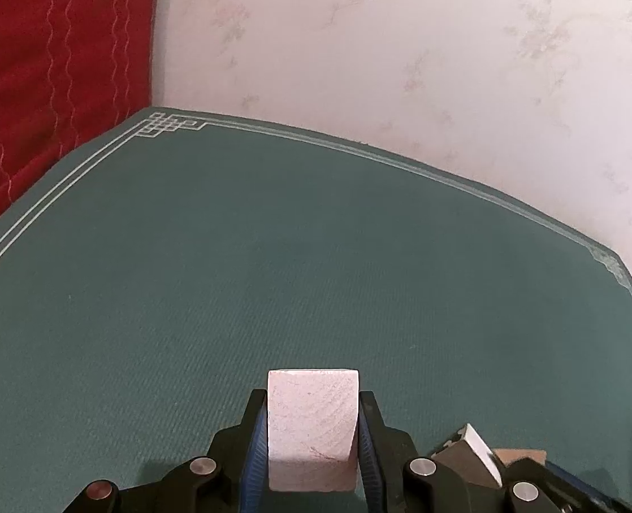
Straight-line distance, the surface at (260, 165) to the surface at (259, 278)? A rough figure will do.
155 mm
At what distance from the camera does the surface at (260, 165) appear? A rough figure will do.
334 mm
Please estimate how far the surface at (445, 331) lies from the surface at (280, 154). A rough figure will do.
244 mm
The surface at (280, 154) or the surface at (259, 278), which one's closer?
the surface at (259, 278)
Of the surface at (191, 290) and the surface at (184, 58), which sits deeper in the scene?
the surface at (184, 58)
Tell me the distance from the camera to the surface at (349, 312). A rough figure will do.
214 mm
